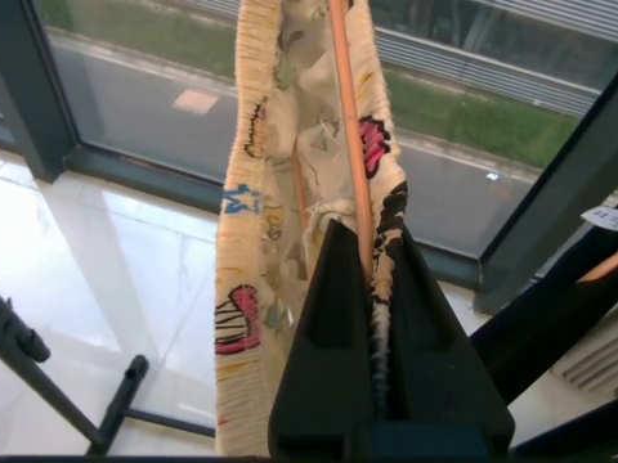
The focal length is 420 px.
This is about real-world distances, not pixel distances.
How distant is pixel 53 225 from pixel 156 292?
0.436 metres

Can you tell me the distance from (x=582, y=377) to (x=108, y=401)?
4.287 ft

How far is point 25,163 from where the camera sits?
4.928ft

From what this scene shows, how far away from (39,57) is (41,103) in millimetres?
136

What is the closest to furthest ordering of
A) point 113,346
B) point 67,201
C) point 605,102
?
point 605,102 < point 113,346 < point 67,201

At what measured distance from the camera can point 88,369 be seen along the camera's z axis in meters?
1.096

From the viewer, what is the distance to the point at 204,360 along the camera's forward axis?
3.722ft

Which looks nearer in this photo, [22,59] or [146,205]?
[22,59]

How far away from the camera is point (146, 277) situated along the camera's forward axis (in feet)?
4.178

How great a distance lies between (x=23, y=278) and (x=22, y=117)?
0.472m

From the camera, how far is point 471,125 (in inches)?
41.20

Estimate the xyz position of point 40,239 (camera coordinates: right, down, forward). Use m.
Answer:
(-0.837, 0.026, 1.322)

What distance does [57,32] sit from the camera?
1.183 m

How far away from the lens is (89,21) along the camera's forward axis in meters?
1.128

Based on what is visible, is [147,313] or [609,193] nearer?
[609,193]

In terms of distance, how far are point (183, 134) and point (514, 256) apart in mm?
1076

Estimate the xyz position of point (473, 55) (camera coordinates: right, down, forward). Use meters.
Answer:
(0.374, -0.401, 0.925)

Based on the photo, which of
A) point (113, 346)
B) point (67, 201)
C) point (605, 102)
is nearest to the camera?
point (605, 102)

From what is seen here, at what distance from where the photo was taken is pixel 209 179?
145.7cm

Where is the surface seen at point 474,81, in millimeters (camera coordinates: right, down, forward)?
(392, -356, 964)

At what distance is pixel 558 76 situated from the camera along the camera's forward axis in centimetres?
90.4

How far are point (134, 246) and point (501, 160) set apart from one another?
1.125m

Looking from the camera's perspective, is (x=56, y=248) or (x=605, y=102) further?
(x=56, y=248)
